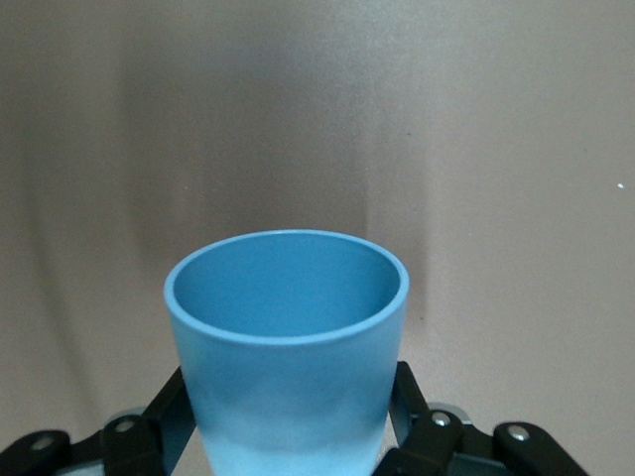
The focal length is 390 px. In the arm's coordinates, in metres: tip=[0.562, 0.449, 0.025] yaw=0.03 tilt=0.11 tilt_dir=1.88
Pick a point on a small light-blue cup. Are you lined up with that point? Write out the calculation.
Small light-blue cup: pixel (288, 316)
Spot straight below the gripper: (294, 379)
Gap right in the image ≈ -0.002 m
Gap up in the image ≈ 0.026 m
Image right, in the arm's axes = (cos(yaw), sin(yaw)) = (cos(0.03), sin(0.03)) = (1.000, 0.030)
Image up, in the arm's axes = (-sin(yaw), cos(yaw)) = (-0.030, 1.000)
Move = gap right × image right + gap up × image up = -0.002 × (1.000, 0.030) + 0.026 × (-0.030, 1.000) = (-0.003, 0.026) m
Goal = tip + move = (0.562, 0.449) + (-0.003, 0.026) = (0.559, 0.475) m
Length of the move = √((-0.003)² + 0.026²) = 0.026 m
Lined up (within 0.02 m)? 0.026 ≥ 0.02, so no
